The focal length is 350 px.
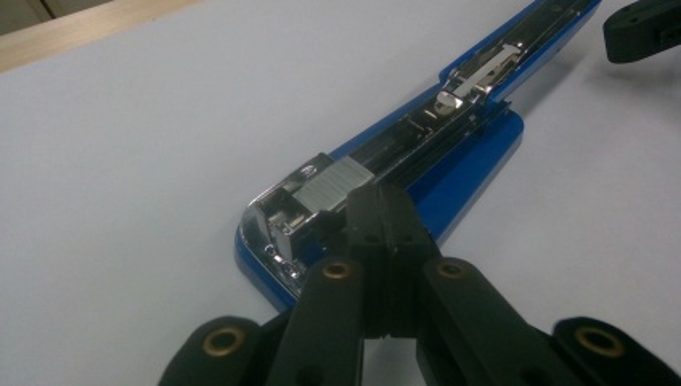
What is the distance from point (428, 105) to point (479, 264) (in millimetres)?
61

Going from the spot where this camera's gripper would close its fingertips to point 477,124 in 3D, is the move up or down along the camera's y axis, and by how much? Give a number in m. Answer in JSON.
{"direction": "up", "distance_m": 0.035}

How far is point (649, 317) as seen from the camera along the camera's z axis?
0.115 metres

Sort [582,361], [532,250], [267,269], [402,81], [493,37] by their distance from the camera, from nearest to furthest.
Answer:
[582,361]
[267,269]
[532,250]
[493,37]
[402,81]

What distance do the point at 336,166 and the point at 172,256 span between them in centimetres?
7.5

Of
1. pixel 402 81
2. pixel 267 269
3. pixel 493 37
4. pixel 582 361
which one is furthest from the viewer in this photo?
pixel 402 81

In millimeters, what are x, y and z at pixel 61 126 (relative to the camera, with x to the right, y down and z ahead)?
(-136, -33, 168)

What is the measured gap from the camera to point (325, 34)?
0.728 feet

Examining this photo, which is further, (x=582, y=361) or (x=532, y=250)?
(x=532, y=250)

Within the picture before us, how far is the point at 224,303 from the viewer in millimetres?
116

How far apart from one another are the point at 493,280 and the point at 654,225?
0.242 feet

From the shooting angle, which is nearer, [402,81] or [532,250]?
[532,250]

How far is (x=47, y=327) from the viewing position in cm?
11.1

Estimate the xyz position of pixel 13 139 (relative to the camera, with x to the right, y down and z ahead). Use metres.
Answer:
(-0.154, -0.025, 0.163)

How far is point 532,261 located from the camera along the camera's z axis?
0.127 m

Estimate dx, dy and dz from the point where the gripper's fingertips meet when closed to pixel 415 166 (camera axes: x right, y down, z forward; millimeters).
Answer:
(16, -17, 6)

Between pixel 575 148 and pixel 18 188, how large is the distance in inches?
9.69

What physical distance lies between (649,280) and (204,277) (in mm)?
157

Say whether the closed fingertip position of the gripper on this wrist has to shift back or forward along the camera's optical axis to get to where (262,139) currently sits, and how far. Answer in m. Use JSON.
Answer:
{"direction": "forward", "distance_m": 0.051}

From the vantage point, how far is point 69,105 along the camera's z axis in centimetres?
17.8

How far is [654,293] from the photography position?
0.393 feet

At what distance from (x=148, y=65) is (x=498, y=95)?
0.188 metres

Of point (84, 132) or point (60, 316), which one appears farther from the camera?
point (84, 132)

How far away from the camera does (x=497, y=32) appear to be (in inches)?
6.34

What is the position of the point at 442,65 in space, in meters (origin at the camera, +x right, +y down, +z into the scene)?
(0.059, -0.075, 0.202)

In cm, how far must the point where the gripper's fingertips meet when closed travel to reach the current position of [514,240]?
6.0

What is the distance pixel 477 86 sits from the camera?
0.139 meters
